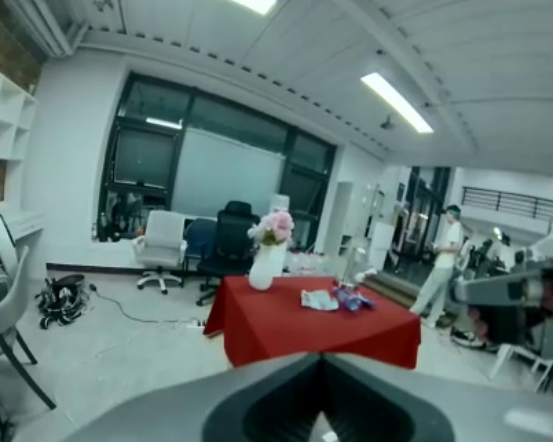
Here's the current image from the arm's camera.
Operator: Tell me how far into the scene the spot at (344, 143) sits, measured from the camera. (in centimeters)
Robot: 381.7cm
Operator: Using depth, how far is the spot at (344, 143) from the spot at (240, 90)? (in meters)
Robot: 2.116m
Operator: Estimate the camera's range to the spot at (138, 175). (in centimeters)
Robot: 275.5cm
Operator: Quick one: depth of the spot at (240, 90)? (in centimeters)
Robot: 278.3cm
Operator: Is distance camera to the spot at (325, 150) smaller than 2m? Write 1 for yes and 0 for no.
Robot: 0
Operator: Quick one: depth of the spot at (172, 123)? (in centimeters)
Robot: 281.0cm
